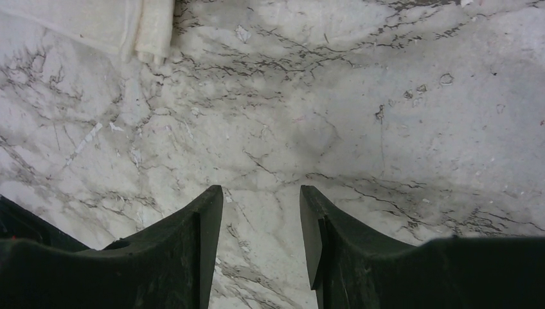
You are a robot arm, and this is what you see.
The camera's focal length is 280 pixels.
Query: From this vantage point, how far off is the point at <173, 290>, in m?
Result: 0.075
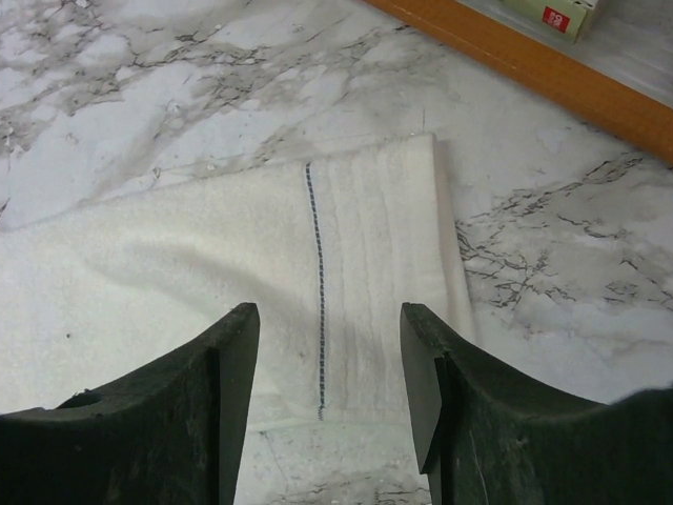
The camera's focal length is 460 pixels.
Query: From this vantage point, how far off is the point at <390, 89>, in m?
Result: 0.262
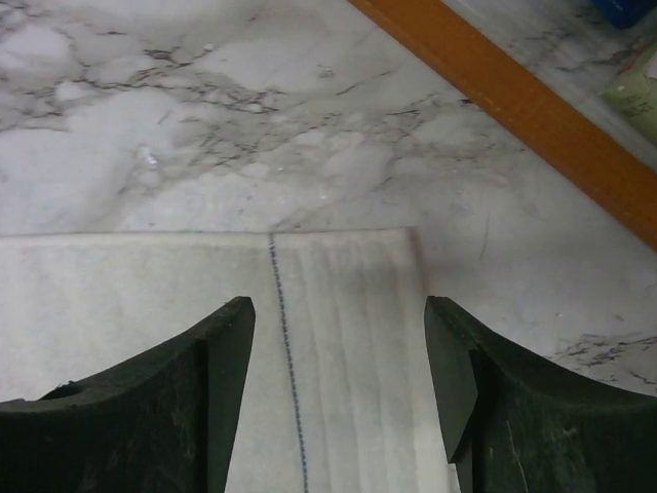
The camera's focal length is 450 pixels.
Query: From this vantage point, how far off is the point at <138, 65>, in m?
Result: 0.220
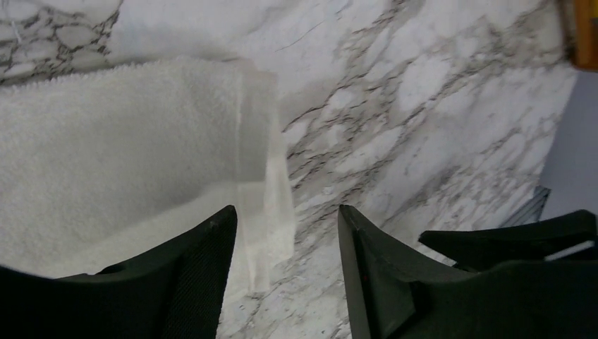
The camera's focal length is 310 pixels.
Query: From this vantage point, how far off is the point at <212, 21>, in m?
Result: 0.146
